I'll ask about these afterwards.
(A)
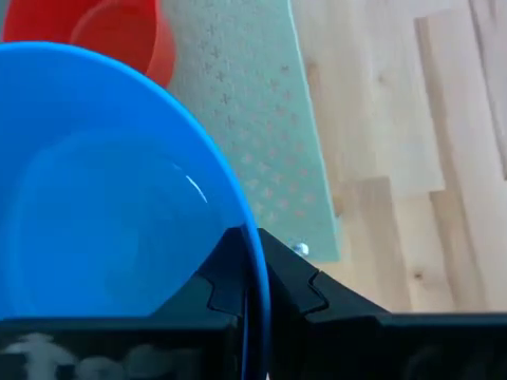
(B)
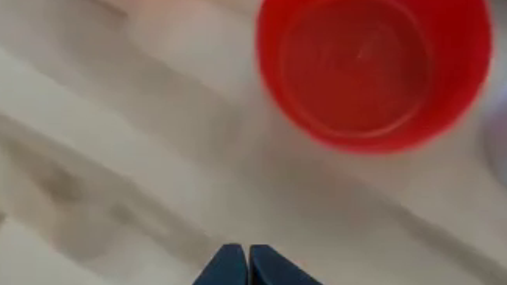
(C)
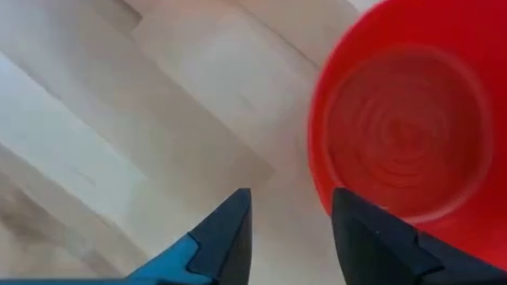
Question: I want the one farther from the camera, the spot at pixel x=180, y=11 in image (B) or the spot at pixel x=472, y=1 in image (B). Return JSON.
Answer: {"answer": "spot at pixel x=180, y=11 in image (B)"}

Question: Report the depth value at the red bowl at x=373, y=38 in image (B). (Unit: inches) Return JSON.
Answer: {"answer_in": 12.4}

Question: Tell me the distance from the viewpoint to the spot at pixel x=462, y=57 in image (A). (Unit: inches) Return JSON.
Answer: {"answer_in": 12.3}

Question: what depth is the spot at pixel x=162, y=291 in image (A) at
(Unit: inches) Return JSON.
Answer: {"answer_in": 5.2}

